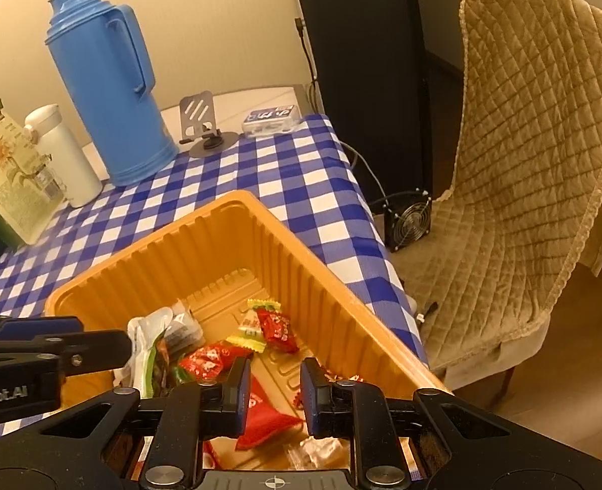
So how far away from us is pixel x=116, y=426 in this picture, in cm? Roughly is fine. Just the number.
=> 7
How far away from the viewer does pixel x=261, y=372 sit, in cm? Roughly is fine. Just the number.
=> 27
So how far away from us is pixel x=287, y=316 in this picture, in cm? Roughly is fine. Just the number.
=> 30
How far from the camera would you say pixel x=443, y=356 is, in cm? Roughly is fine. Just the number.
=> 60
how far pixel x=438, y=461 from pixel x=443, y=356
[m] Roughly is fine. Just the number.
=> 0.60
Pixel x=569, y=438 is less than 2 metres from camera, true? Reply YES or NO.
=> YES
